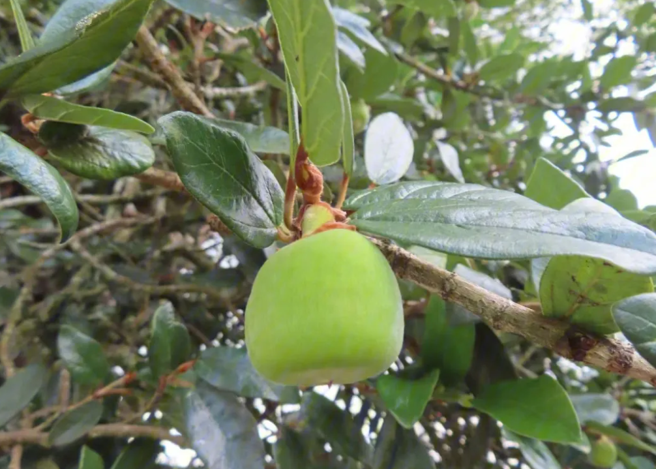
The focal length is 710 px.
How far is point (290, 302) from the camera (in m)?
0.179
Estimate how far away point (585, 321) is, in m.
0.219
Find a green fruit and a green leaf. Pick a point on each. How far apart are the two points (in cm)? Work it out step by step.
Green fruit: pixel (324, 312), depth ≈ 17.6 cm
Green leaf: pixel (225, 177), depth ≈ 19.6 cm
Difference in the image plane ≈ 4.4 cm
Depth difference = 19.6 - 17.6 = 2.0 cm
Distance = √(difference in the image plane² + depth difference²) = √(4.4² + 2.0²) = 4.8 cm
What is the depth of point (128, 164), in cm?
22.1
